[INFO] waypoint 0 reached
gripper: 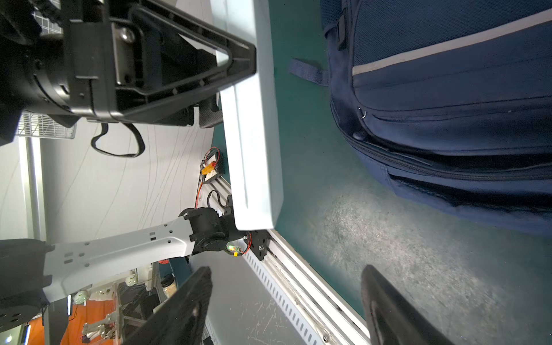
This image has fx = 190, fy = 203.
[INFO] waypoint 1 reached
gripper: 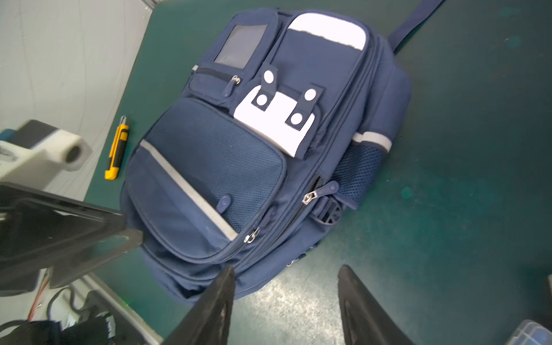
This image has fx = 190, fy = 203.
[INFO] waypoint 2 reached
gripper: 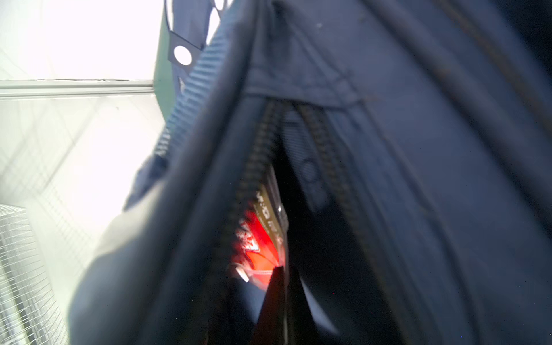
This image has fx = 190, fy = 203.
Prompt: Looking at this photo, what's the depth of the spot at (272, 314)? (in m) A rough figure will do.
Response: 0.07 metres.

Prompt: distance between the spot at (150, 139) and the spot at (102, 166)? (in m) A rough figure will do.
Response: 0.14 metres.

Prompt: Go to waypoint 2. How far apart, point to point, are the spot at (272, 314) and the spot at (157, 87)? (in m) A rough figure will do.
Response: 0.72 metres.

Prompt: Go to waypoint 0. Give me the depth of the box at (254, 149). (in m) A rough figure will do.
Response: 0.14 metres.

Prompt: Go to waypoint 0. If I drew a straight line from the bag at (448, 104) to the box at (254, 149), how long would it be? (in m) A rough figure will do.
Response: 0.18 metres.

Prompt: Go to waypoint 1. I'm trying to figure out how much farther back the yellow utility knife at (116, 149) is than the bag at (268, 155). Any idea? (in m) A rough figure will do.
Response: 0.27 metres.

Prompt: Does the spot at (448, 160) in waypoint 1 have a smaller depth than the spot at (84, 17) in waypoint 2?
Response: Yes.

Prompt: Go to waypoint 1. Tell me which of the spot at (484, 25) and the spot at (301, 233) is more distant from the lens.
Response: The spot at (484, 25).

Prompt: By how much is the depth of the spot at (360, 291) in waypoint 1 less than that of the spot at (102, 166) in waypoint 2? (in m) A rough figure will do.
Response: 0.47 metres.

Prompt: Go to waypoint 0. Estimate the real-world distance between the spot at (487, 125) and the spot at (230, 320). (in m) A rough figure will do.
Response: 0.70 metres.

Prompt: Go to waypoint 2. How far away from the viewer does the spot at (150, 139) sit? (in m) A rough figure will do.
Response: 0.62 metres.

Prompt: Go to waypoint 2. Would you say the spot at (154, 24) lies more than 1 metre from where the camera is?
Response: No.

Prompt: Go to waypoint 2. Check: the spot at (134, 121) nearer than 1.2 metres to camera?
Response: Yes.

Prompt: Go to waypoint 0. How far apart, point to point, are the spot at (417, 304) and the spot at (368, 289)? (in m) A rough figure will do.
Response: 0.25 metres.

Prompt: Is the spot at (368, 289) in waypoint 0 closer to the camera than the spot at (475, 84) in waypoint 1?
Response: Yes.

